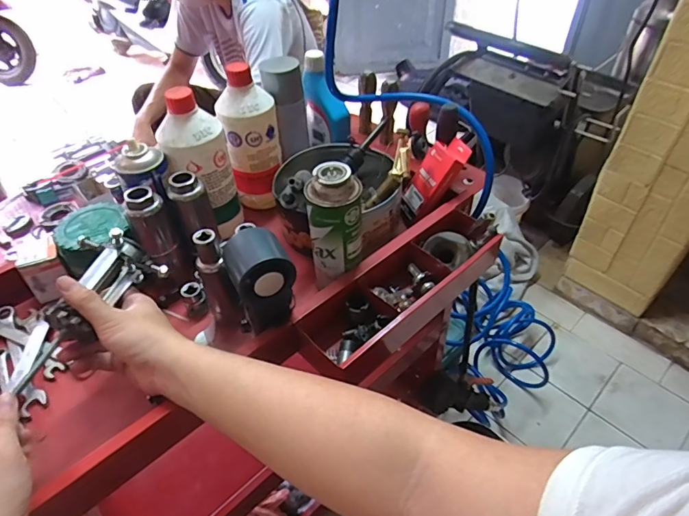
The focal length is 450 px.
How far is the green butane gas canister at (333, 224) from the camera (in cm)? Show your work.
Endpoints: (327, 161), (343, 274)
Real size ≈ 14.2 cm
Apparent size = sqrt((343 - 327)^2 + (274 - 161)^2) = 114 px
Distance from the camera = focal length * real size / apparent size = 450 * 14.2 / 114 = 56.1 cm
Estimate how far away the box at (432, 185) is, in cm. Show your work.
Endpoints: (461, 139), (404, 219)
Real size ≈ 15.1 cm
Apparent size = sqrt((461 - 404)^2 + (219 - 139)^2) = 98 px
Distance from the camera = focal length * real size / apparent size = 450 * 15.1 / 98 = 69.3 cm
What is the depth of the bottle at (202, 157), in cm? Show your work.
Endpoints: (167, 90), (234, 231)
Real size ≈ 22.5 cm
Apparent size = sqrt((234 - 167)^2 + (231 - 90)^2) = 156 px
Distance from the camera = focal length * real size / apparent size = 450 * 22.5 / 156 = 64.9 cm
